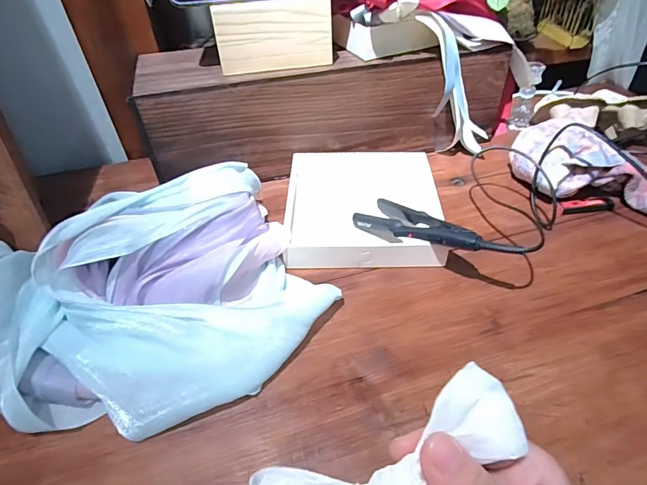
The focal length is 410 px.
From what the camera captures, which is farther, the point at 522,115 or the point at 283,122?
the point at 522,115

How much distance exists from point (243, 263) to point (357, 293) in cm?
13.9

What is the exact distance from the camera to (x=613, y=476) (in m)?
0.34

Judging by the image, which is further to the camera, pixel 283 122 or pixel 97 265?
pixel 283 122

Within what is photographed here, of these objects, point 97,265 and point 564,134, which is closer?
point 97,265

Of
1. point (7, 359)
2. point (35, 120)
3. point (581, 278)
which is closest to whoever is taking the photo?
point (7, 359)

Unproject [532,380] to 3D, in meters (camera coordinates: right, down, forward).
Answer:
(0.212, 0.140, 0.408)

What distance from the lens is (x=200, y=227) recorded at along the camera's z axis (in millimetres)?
450

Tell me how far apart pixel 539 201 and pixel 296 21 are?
0.43 meters

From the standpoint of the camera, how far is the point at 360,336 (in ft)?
1.46

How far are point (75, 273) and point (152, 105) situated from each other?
0.23 metres

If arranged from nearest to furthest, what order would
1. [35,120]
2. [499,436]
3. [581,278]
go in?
[499,436]
[581,278]
[35,120]

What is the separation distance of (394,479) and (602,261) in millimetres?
474

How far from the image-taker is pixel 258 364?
1.329 feet

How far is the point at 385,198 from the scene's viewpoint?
0.59 m

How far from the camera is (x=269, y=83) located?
0.57 metres

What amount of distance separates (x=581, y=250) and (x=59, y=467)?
614mm

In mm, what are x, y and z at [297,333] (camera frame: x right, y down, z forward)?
(-26, 93, 423)

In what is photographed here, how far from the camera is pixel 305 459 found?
361mm

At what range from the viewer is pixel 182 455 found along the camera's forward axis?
363mm

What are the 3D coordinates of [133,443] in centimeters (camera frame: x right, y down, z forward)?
(-16.7, 17.8, 37.2)

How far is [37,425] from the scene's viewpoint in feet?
1.26

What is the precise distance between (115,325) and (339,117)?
41.0 cm
